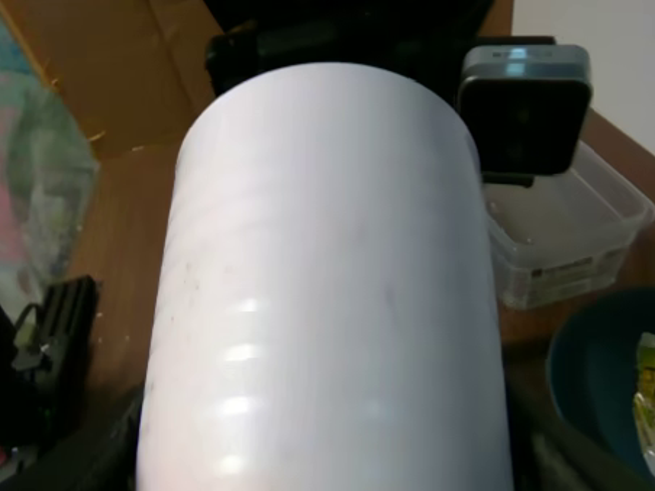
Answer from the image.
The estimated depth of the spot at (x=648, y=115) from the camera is fifty-nine centimetres.
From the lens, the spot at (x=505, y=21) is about eighty-five centimetres away.
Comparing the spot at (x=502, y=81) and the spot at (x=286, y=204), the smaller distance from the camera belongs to the spot at (x=286, y=204).
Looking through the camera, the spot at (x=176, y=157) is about eighty-five centimetres away.
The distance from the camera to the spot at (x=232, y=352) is seven centimetres.
